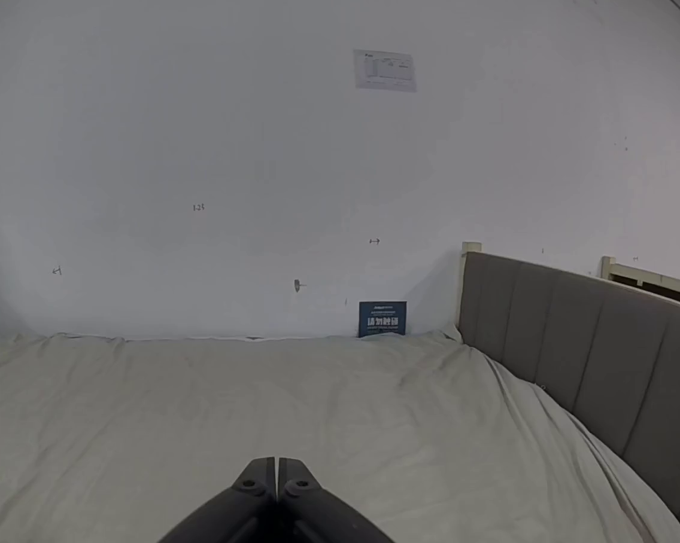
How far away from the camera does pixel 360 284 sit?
1222 millimetres

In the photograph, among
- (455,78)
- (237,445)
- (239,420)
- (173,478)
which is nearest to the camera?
(173,478)

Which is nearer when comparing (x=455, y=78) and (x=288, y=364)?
(x=288, y=364)

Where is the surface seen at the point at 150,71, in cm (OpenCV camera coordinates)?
(-66.1, -77.9, 100.2)

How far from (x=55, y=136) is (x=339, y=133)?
1117 millimetres

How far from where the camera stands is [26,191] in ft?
3.18

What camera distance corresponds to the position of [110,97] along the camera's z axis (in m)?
0.99

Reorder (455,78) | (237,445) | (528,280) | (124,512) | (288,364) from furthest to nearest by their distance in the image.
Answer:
(455,78), (288,364), (528,280), (237,445), (124,512)

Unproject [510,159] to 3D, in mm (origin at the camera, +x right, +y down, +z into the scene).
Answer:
(697, -461, 1244)

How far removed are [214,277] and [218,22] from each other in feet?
3.23

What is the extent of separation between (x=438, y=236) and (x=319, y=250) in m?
0.44

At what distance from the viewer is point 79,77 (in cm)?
94.8

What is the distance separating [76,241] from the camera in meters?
1.04

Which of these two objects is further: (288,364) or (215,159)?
(215,159)

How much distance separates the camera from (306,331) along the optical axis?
1.21m

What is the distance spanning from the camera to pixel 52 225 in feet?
3.32

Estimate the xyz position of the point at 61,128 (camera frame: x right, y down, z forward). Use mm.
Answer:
(-1059, -622, 966)

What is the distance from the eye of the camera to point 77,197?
3.345 ft

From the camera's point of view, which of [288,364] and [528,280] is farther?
[288,364]

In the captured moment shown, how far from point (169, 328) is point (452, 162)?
4.020ft

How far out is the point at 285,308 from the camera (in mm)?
1193

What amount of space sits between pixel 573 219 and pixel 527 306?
2.854 feet

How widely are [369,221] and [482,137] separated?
1.906ft
